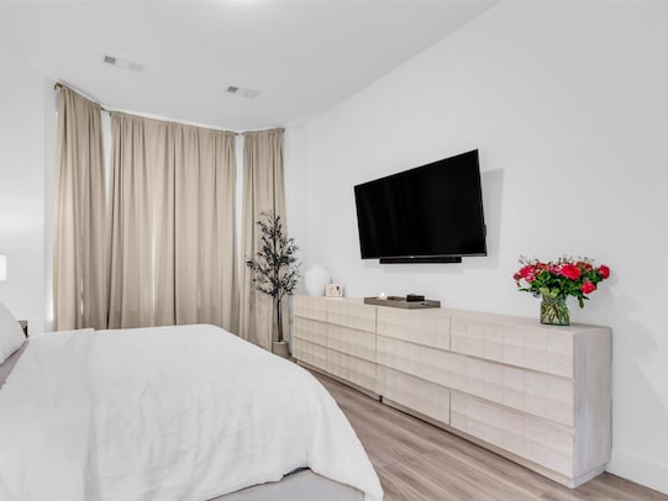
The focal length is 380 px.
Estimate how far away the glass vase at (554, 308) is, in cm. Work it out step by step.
Edge pixels: (558, 295), (557, 326)
Physical size ≈ 17.0 cm
Size in the image = √((558 − 557)² + (326 − 295)²) = 31 px
Depth = focal length × physical size ÷ size in the image = 380 × 17.0 ÷ 31 = 208.4 cm
